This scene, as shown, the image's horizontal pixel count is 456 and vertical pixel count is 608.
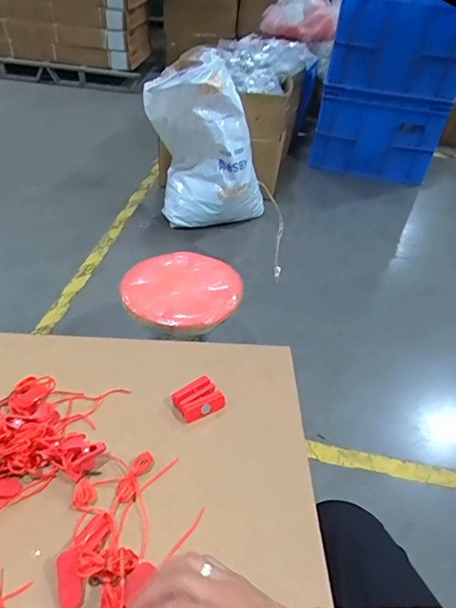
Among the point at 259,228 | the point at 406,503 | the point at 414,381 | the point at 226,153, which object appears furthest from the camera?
the point at 259,228

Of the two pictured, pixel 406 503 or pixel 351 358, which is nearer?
pixel 406 503

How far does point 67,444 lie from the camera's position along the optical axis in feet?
1.689

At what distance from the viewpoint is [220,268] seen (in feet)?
3.563

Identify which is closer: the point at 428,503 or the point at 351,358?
the point at 428,503

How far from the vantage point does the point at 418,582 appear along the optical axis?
494 mm

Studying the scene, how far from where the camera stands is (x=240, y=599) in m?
0.347

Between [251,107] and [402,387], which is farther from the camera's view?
[251,107]

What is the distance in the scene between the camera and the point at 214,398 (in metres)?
0.599

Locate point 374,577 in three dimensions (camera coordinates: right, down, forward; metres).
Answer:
(0.159, 0.297, 0.481)

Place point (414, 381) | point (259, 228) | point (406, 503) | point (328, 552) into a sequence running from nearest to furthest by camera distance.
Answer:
point (328, 552) → point (406, 503) → point (414, 381) → point (259, 228)

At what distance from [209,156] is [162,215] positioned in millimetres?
306

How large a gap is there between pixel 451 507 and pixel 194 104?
53.66 inches

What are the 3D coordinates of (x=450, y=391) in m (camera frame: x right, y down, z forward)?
(0.699, 0.276, 1.394)

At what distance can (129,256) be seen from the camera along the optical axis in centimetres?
162.2

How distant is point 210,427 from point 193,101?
1.211 metres

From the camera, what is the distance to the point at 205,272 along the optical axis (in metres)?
1.069

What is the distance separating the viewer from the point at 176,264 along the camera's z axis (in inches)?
42.71

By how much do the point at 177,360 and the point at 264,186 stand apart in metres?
1.302

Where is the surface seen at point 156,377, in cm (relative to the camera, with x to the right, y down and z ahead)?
(-10.2, 10.5, 63.2)

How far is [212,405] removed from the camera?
59.7 cm

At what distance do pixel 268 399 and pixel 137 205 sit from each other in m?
1.410

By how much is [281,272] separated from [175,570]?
1.283 meters
